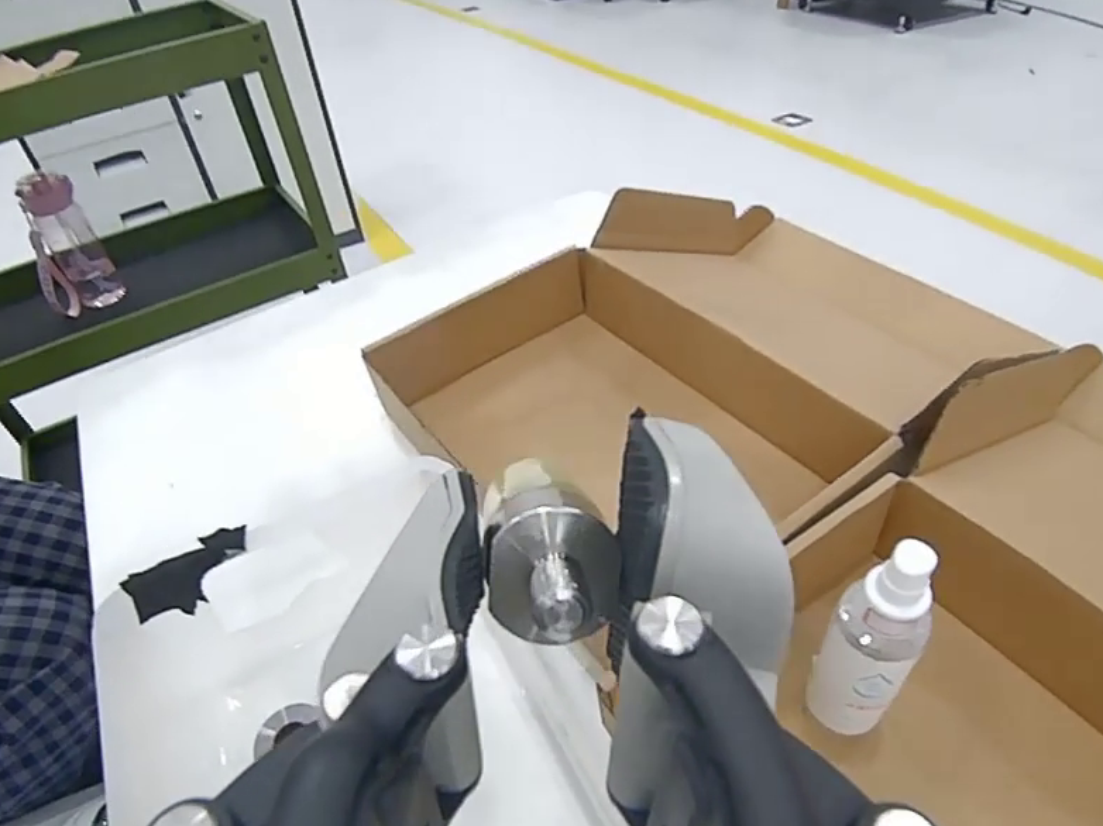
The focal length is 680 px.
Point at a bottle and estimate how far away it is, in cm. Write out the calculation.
Location: (870, 646)
Opposite edges: (832, 614), (920, 658)
Size in the image = √((920 − 832)² + (658 − 614)²) = 98 px
Actual size ≈ 4.1 cm
Distance from the camera = focal length × actual size ÷ size in the image = 680 × 4.1 ÷ 98 = 28.4 cm
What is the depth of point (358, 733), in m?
0.078
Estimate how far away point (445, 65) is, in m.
3.239
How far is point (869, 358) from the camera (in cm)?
49.6
